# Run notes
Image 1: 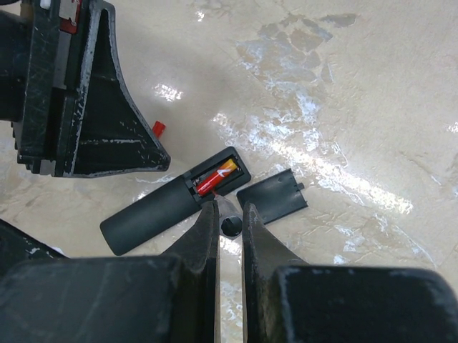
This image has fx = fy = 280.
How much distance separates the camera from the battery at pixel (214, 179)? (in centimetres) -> It's roughly 25.7 centimetres from the lens.
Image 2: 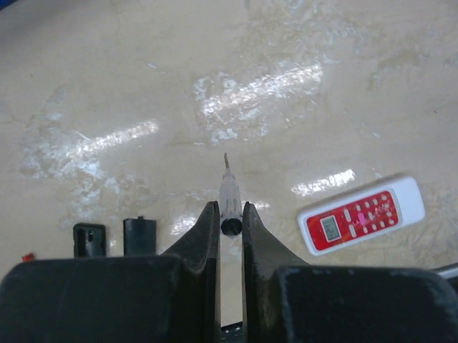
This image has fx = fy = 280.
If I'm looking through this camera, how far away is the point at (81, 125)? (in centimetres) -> I'd say 32.2 centimetres.
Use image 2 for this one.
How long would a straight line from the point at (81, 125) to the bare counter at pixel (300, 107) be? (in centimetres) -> They're about 25.0 centimetres apart.
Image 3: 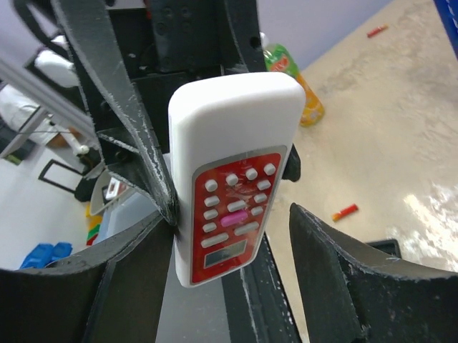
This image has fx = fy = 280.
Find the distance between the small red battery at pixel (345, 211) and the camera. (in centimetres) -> Its depth is about 44.7 centimetres.
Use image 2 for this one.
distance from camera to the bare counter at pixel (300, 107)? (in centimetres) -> The camera is 30.8 centimetres from the bare counter at pixel (300, 107).
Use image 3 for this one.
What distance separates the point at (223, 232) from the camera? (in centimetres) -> Close to 13.8 centimetres.
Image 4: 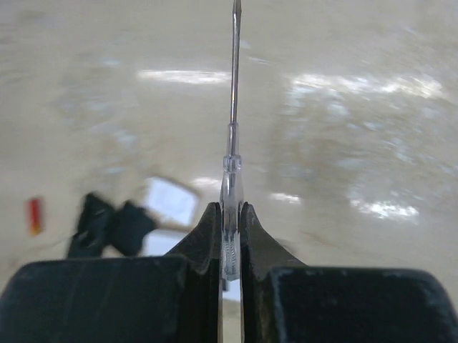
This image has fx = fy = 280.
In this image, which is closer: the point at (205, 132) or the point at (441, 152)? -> It looks like the point at (441, 152) is nearer.
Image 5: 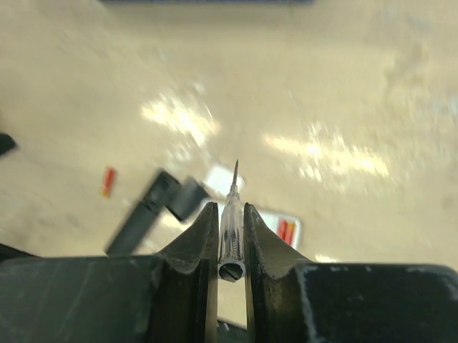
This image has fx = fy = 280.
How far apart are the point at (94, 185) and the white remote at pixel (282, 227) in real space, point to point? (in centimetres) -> Close to 28.7 centimetres.
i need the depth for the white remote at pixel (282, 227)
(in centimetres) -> 36.5 centimetres or so.
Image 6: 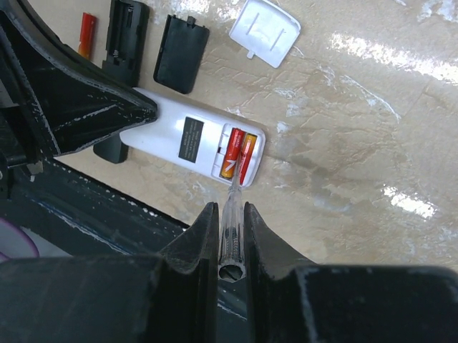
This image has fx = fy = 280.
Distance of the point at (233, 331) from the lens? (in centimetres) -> Roughly 29.0 centimetres.
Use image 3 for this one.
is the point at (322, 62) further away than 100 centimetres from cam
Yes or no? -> no
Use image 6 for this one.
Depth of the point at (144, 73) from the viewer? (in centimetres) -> It's 26.1 centimetres away.
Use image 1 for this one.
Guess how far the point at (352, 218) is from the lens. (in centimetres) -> Close to 25.5 centimetres.
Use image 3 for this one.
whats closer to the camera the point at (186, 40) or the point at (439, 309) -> The point at (439, 309) is closer.
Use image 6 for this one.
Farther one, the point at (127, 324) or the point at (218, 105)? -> The point at (218, 105) lies farther out.
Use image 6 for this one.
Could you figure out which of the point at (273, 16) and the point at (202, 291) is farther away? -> The point at (273, 16), I'd say.
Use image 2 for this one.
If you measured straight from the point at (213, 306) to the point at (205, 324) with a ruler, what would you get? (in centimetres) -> approx 2.1 centimetres
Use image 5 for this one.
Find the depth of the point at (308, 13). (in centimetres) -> Somewhere near 37.7 centimetres.
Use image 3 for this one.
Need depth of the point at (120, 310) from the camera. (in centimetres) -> Maybe 7.8 centimetres.
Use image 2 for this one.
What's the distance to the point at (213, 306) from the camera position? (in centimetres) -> I'd say 8.7 centimetres.
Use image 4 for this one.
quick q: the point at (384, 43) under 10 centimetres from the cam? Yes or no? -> no
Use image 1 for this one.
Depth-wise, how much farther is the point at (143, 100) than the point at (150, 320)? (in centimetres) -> 25.0 centimetres.
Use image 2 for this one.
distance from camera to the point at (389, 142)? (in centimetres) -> That's 30.9 centimetres.
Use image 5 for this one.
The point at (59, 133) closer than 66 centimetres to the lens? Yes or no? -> yes
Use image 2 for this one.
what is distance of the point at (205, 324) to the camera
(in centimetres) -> Its depth is about 6.7 centimetres.
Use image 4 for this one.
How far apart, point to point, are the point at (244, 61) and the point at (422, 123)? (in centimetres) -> 13.7 centimetres
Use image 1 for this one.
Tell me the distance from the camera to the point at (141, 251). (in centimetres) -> Around 27.4 centimetres.
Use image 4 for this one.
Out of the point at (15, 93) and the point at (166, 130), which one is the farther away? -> That's the point at (15, 93).
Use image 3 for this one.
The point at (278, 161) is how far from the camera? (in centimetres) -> I'd say 12.4 centimetres.
